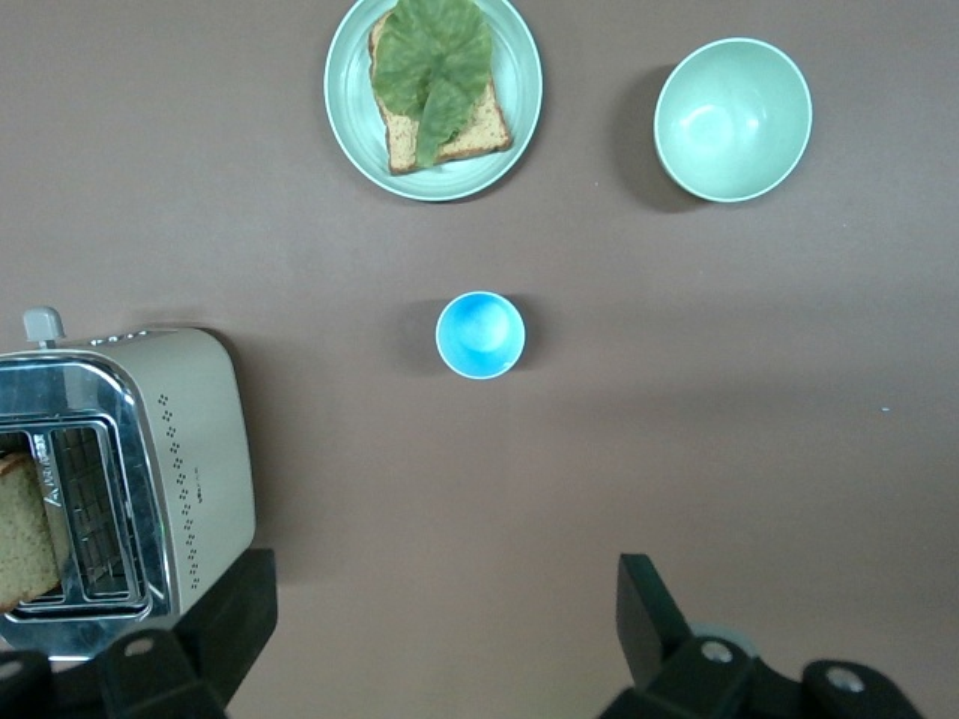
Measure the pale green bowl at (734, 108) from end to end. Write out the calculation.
Physical size ~ 13.5 cm
Opposite edges: (732, 38), (732, 201)
Size in the image = 201 - 38 = 163 px
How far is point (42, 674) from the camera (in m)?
0.099
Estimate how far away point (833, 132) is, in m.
0.547
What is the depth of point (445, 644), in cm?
64.9
